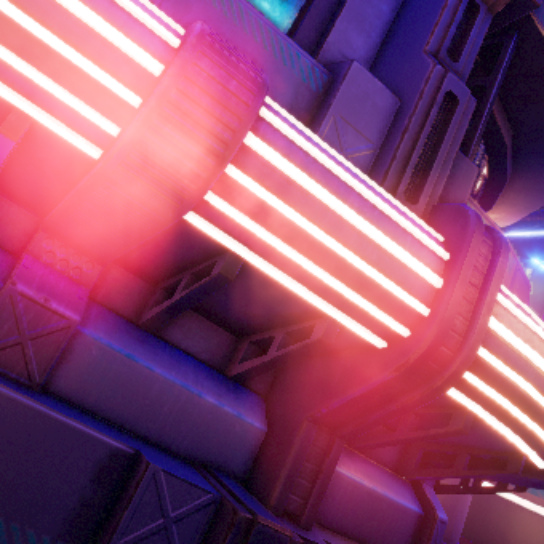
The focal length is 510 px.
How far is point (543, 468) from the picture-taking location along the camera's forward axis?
415 cm

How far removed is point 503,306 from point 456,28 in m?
1.91

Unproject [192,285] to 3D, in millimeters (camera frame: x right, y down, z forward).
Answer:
(-428, 58, 2729)

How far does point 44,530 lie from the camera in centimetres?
239

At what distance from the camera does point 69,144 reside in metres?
2.05

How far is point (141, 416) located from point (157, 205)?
4.30ft

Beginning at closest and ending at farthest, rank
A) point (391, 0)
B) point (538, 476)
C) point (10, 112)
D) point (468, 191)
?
point (10, 112) → point (468, 191) → point (391, 0) → point (538, 476)

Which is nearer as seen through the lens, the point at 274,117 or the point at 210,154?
the point at 210,154

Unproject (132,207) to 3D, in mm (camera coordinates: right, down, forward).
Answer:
(-617, -287, 2173)

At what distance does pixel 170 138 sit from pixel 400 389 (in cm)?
184

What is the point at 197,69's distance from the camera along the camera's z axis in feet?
6.38

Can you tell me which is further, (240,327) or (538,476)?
(538,476)

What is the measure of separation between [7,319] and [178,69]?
1451 mm

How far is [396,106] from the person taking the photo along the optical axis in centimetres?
318

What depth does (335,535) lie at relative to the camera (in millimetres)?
3560

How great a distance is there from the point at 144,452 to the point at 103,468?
0.69 ft

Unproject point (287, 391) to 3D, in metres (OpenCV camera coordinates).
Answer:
(0.07, 0.69, 3.34)

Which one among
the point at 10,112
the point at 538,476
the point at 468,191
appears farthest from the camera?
the point at 538,476

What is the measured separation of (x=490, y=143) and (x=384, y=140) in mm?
2763

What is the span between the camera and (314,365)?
10.7 ft

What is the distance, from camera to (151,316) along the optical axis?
284 cm

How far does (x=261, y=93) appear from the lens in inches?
83.6

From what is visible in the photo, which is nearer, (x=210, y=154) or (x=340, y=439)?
(x=210, y=154)
